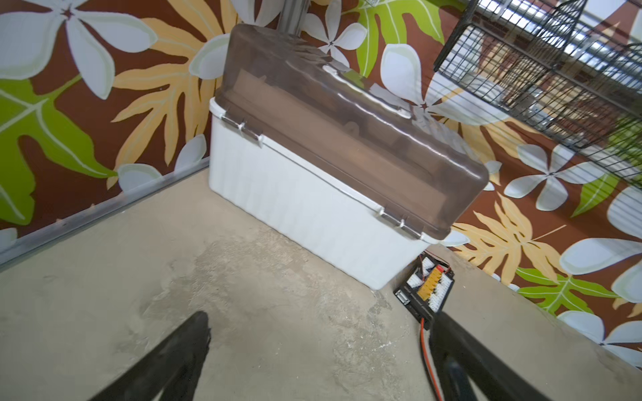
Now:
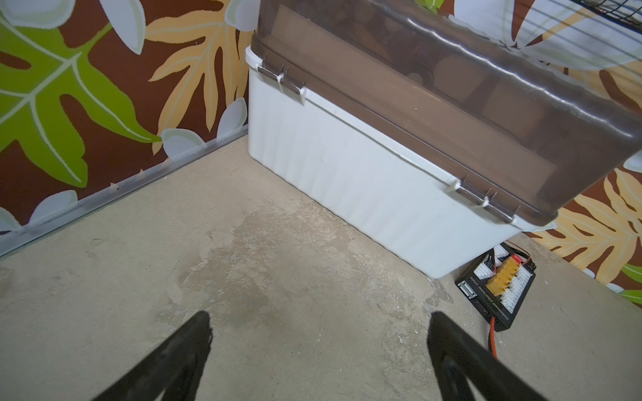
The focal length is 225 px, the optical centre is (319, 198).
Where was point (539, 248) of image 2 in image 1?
[459, 259]
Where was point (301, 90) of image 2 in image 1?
[259, 137]
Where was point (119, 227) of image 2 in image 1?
[73, 263]
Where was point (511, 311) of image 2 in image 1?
[436, 312]
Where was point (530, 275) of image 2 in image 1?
[450, 281]
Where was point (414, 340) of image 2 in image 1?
[360, 344]
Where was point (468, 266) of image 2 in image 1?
[402, 277]
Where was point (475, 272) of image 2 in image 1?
[408, 282]
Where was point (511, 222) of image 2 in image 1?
[420, 237]
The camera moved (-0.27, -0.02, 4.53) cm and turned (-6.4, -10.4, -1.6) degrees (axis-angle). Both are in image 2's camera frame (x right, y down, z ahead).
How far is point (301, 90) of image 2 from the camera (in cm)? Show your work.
Match in image 1: (259, 137)
Lens distortion: small, but non-square pixels can throw off triangulation
Estimated depth ≈ 21.6 cm
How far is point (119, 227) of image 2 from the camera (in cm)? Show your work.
Match in image 1: (73, 263)
Lens distortion: small
Without the rotation = (73, 263) rotated by (6.4, 10.4, 1.6) degrees = (151, 224)
Shift in x = 151 - 119 = 32 px
Pixels from centre = 151 - 319 = -168 px
Depth = (focal length * move right - pixels from centre * move ahead) / shift = (225 * (-0.27) - (-168) * 4.53) / 32 = (-60.75 - (-761.04)) / 32 = 700.29 / 32 = 21.9 cm
